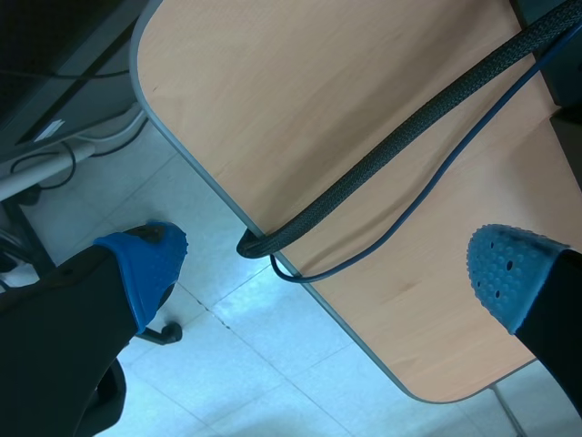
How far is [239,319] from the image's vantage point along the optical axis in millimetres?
1193

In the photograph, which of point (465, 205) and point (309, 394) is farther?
point (309, 394)

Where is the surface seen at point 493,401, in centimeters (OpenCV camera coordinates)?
(76.9, 68.0, 136.6)

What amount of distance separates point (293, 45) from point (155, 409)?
4.985 feet

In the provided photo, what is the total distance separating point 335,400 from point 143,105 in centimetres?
134.4

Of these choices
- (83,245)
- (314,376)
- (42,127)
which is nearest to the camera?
(42,127)

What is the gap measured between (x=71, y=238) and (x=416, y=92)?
1155mm

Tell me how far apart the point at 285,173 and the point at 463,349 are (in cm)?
25.4

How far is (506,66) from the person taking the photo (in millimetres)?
220

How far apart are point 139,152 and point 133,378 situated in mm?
855

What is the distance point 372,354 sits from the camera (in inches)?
14.32

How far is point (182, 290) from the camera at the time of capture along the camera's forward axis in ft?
3.810

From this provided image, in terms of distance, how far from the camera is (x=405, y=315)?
13.41 inches

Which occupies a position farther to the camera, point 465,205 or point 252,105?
point 465,205

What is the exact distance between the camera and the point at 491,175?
28.0 centimetres

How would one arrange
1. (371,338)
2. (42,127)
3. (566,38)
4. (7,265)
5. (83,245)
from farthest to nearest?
(83,245), (7,265), (42,127), (371,338), (566,38)

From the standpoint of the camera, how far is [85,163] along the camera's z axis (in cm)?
100.2

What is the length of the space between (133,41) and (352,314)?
28.6 cm

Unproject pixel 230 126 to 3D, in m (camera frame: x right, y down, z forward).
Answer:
(-0.047, -0.074, 0.266)

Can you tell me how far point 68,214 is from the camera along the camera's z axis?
1.066 m

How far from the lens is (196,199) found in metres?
1.044

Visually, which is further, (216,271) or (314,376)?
(314,376)

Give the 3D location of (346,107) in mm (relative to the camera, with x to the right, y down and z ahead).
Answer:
(38, -86, 261)
